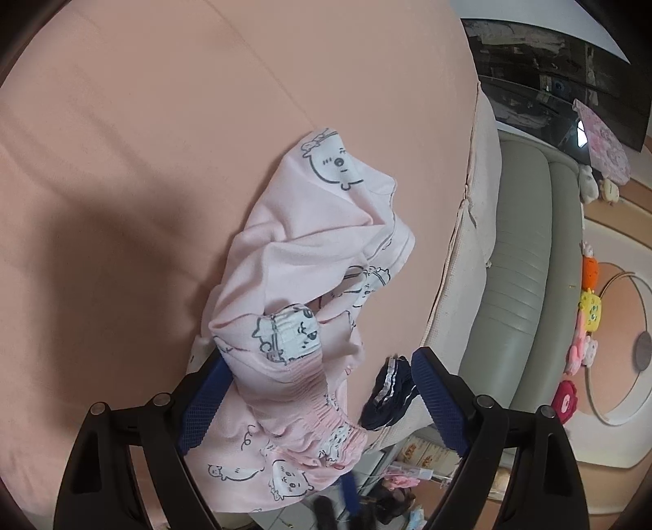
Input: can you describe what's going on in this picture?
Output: a gripper with blue-padded fingers is over a bed where a crumpled piece of cartoon-print clothing is lying, with a padded headboard and soft toys off to the side.
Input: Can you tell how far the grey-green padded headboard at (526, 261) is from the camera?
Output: roughly 0.769 meters
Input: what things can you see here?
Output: a pink printed garment, a small dark piece of fabric, a peach-coloured sheet, a grey-green padded headboard, some colourful plush toys and two black gripper fingers with blue pads.
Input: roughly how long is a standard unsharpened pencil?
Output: about 19 cm
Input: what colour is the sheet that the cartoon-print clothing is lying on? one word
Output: peach
